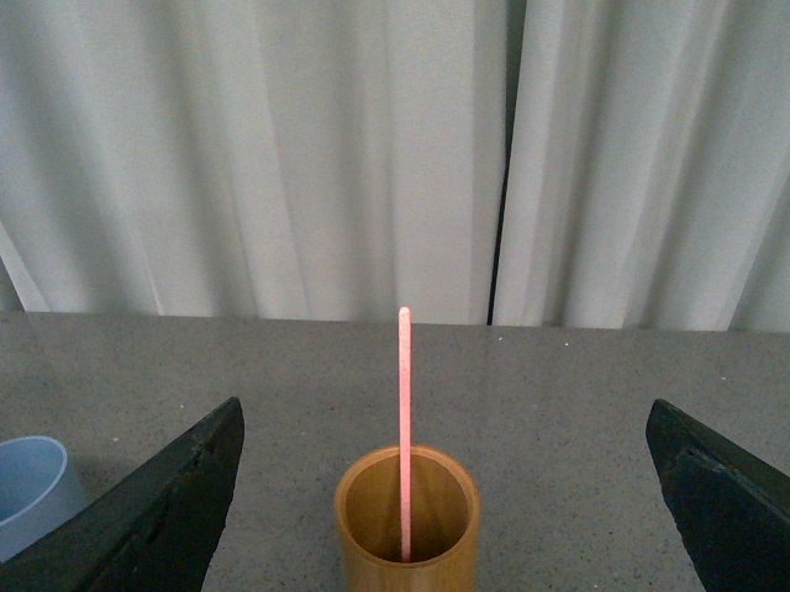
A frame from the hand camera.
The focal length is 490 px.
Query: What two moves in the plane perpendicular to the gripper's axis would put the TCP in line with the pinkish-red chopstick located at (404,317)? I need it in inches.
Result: 0.1 in left, then 3.2 in down
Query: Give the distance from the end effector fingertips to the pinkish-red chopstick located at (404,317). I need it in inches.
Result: 7.3 in
